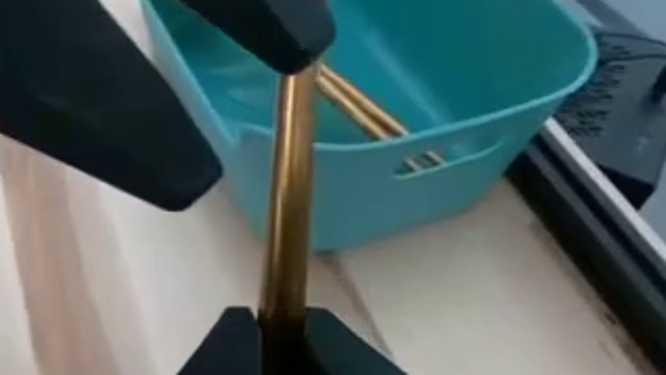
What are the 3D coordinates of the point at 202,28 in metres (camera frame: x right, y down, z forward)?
(-0.072, -0.087, 0.370)

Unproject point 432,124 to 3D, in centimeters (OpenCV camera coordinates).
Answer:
(4.7, -3.1, 35.2)

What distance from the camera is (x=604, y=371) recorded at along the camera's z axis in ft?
0.919

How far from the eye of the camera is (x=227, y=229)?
29.7cm

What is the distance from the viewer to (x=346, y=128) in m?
0.338

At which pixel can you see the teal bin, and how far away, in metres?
(486, 42), 0.331 metres

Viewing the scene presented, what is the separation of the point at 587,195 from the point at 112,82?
262 mm

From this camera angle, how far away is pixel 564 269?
0.311 meters

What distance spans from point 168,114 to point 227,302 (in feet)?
0.612

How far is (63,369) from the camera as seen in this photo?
0.242 meters

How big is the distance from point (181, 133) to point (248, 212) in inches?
7.71

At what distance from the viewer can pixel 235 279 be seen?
0.281 m

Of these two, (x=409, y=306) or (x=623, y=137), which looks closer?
(x=409, y=306)

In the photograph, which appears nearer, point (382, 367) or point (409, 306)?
point (382, 367)

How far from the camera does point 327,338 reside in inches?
3.69

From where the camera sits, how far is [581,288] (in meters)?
0.305

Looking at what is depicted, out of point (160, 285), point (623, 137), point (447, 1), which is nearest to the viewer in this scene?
point (160, 285)

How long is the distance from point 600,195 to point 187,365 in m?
0.268
